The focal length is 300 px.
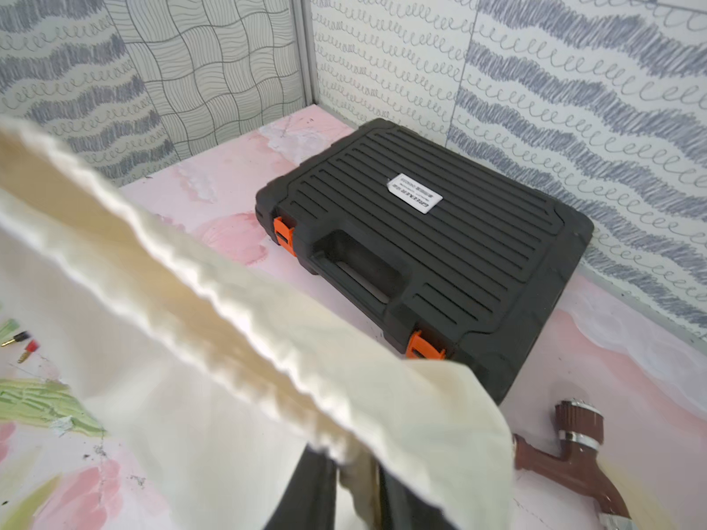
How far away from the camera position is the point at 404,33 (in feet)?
1.54

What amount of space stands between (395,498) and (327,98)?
77.8 centimetres

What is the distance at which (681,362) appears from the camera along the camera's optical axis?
341 mm

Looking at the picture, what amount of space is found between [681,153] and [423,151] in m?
0.28

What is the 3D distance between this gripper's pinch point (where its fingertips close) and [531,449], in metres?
0.27

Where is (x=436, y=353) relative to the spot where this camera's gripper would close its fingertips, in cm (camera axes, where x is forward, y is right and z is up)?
(18.7, 7.8, -2.9)

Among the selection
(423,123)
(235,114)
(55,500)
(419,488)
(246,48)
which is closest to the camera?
(419,488)

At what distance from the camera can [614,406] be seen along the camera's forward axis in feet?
1.04

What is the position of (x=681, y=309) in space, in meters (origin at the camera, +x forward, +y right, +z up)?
(0.372, 0.414, -0.052)

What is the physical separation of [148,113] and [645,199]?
0.78 metres

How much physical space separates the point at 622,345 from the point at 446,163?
30.4 cm

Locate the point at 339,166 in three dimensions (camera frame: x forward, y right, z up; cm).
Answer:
(43.2, -2.0, 13.5)

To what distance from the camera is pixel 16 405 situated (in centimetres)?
32.4

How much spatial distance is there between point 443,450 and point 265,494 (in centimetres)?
22.8

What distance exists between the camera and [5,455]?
0.30 meters

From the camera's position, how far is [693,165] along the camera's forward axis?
0.978 ft

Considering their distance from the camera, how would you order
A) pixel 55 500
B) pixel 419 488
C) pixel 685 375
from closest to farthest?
pixel 419 488 → pixel 55 500 → pixel 685 375

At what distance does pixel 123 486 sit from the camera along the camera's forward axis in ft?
0.92

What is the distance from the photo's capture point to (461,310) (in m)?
0.29

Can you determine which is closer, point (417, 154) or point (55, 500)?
point (55, 500)

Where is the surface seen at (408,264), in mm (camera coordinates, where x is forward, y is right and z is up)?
(327, 60, 1)

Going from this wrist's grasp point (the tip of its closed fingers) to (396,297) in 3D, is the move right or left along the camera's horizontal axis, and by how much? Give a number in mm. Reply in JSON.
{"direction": "right", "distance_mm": 44}

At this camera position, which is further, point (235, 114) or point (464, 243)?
point (235, 114)

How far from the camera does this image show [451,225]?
36.1 cm

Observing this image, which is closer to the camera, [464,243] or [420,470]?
[420,470]

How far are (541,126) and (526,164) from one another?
0.05 m

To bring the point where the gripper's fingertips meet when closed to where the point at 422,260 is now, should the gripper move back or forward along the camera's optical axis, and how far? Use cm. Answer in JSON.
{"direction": "forward", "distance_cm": 23.4}
